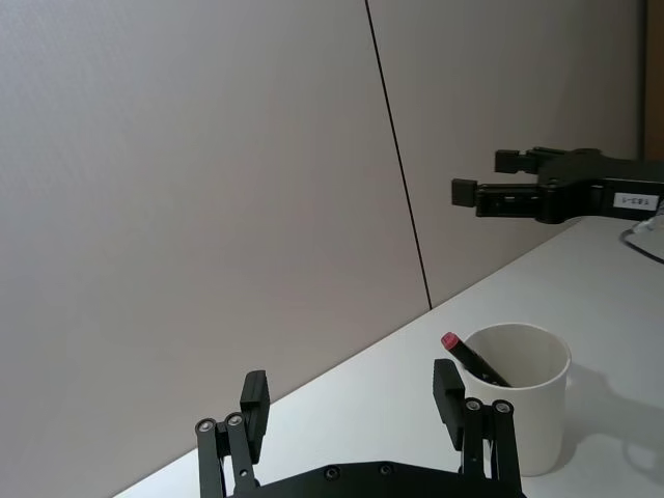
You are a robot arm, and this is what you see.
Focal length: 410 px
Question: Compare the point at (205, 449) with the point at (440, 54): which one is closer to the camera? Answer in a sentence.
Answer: It looks like the point at (205, 449) is nearer.

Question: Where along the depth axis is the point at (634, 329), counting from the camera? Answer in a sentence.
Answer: I'd estimate 48.7 centimetres.

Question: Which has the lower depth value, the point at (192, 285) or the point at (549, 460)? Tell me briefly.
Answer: The point at (549, 460).

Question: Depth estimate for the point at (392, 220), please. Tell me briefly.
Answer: About 57.4 centimetres from the camera.

